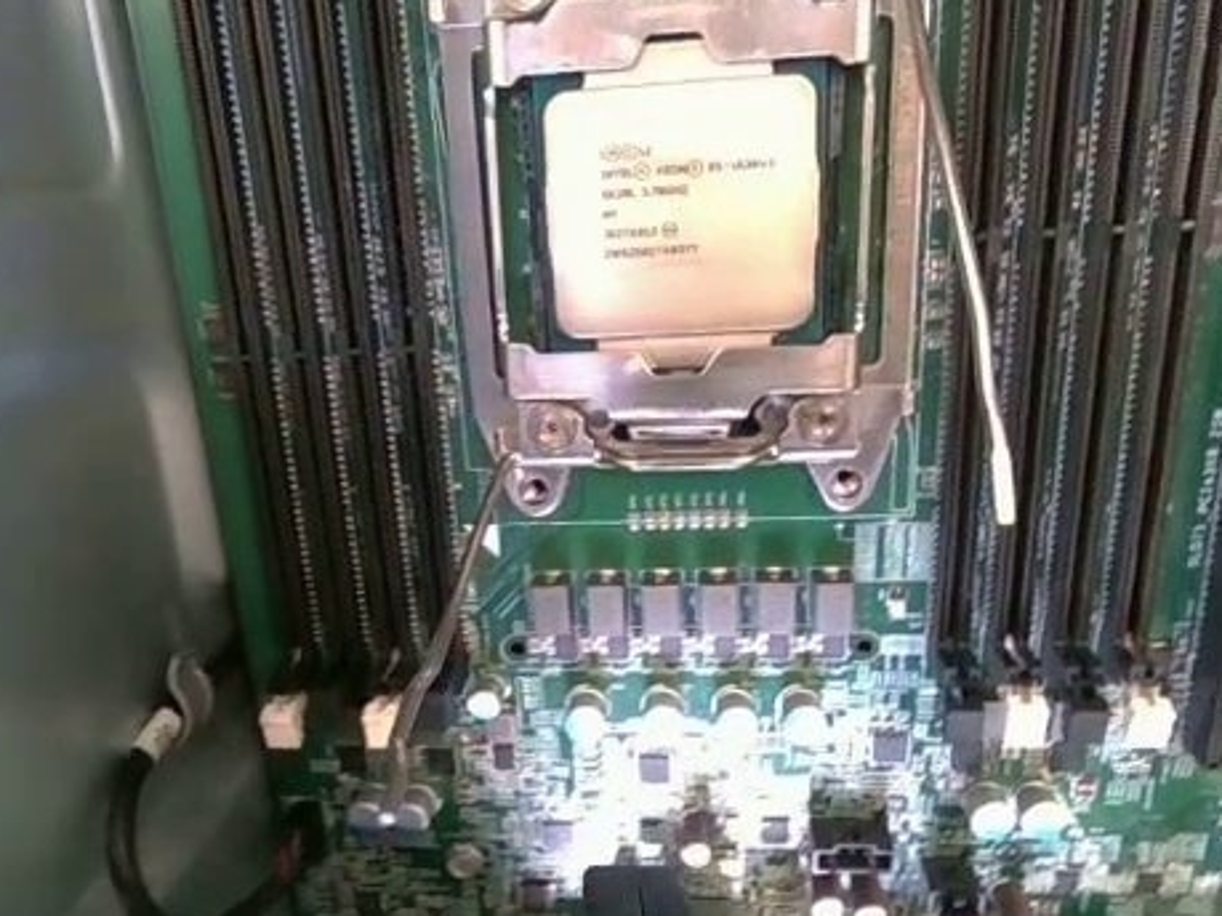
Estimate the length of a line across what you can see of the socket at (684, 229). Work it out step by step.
Real span ≈ 7.8 cm
Edge pixels: (449, 233), (923, 225)
Span in the image = √((923 - 449)² + (233 - 225)²) = 474 px
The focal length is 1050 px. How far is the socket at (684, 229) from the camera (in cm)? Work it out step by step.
Depth = focal length · real span / span in the image = 1050 · 7.8 / 474 = 17.3 cm
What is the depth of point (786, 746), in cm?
20.7
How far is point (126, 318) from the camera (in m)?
0.180
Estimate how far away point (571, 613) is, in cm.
20.0
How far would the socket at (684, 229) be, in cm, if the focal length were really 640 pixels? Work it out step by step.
Depth = focal length · real span / span in the image = 640 · 7.8 / 474 = 10.5 cm
